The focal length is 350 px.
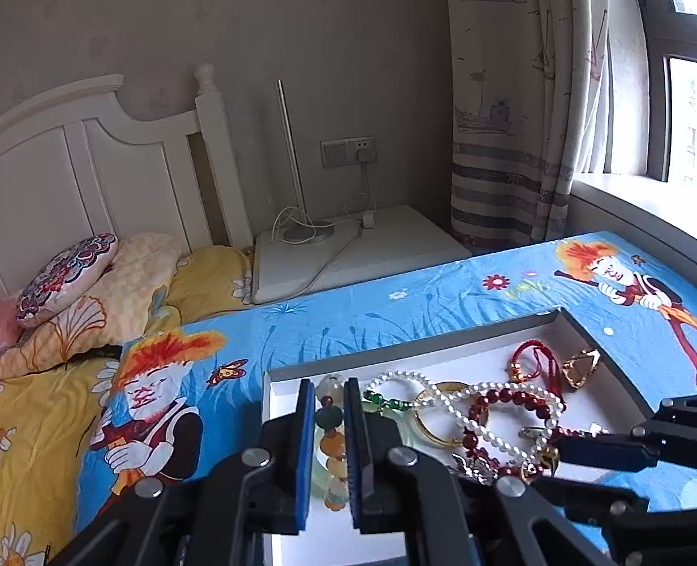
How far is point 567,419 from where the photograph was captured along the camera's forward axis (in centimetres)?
22.5

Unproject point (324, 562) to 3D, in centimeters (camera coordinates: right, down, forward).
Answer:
(-1.2, 16.9, 16.2)

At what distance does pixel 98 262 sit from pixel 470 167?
98.3cm

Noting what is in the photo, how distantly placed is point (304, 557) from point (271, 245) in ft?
2.881

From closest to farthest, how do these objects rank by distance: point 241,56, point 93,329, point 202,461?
point 202,461
point 93,329
point 241,56

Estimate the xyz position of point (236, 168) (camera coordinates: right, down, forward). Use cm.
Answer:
(-33.1, -34.8, 97.5)

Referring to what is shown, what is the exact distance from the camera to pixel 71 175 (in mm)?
800

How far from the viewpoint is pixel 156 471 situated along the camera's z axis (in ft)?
0.730

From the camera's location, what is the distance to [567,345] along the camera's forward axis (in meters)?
0.288

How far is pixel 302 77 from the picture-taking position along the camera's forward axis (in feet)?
2.953

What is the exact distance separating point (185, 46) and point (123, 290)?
2.362ft

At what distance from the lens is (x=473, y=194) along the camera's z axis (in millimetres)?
848

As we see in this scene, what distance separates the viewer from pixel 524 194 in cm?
78.8

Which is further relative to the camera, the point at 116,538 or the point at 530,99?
the point at 530,99

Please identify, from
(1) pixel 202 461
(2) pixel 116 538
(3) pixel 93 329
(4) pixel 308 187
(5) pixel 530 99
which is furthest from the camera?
(4) pixel 308 187

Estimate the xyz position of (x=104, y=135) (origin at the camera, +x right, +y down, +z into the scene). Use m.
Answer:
(-0.716, -0.457, 0.786)

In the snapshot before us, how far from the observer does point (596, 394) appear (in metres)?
0.238

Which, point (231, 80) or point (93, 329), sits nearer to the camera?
point (93, 329)

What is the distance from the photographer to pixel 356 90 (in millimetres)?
952

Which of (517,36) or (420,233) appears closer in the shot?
(517,36)

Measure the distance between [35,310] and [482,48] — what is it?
1283 millimetres

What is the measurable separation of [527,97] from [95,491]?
3.359 ft

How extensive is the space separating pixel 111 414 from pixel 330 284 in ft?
1.748
